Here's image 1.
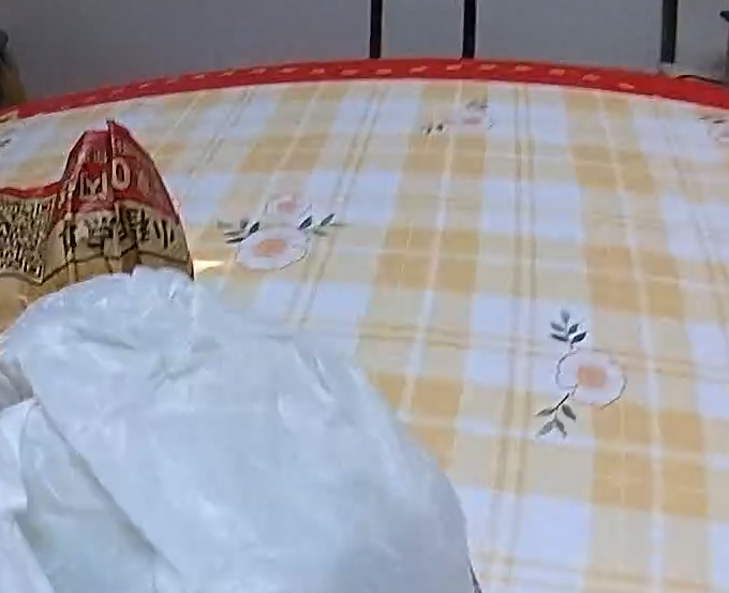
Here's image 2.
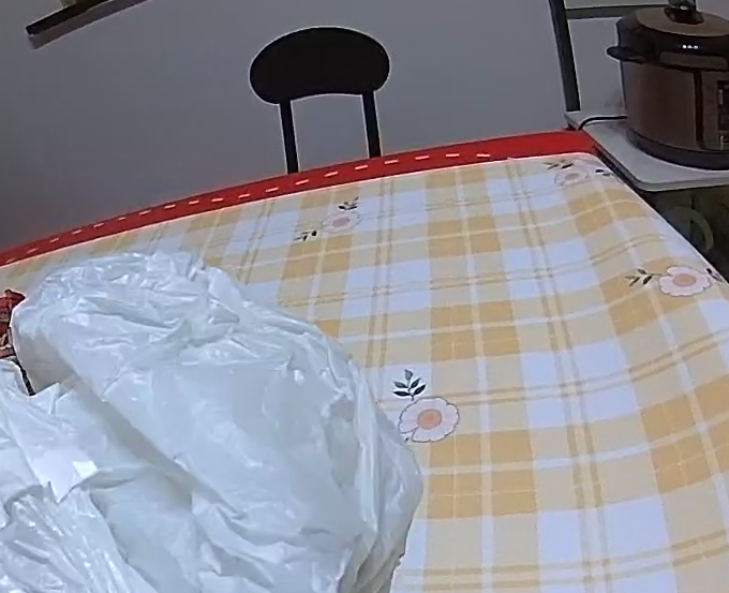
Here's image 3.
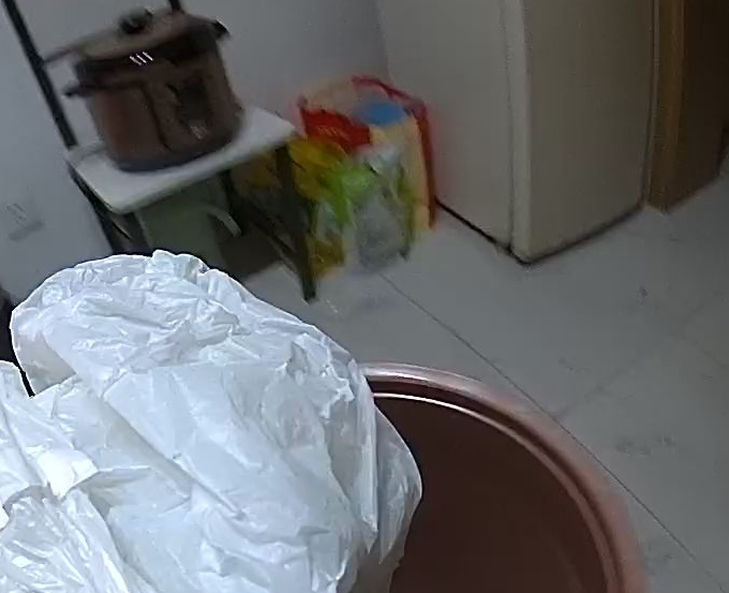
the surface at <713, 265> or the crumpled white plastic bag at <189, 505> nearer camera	The crumpled white plastic bag at <189, 505>
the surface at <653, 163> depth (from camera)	160.8 centimeters
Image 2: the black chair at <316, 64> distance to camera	100.6 centimeters
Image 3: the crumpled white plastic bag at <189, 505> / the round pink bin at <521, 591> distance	29.0 centimeters
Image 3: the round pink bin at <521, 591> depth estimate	32.8 centimeters
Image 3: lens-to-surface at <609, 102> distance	139.3 centimeters
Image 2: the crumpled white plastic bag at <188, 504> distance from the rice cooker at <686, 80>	115.6 centimeters
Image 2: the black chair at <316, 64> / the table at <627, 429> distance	85.4 centimeters
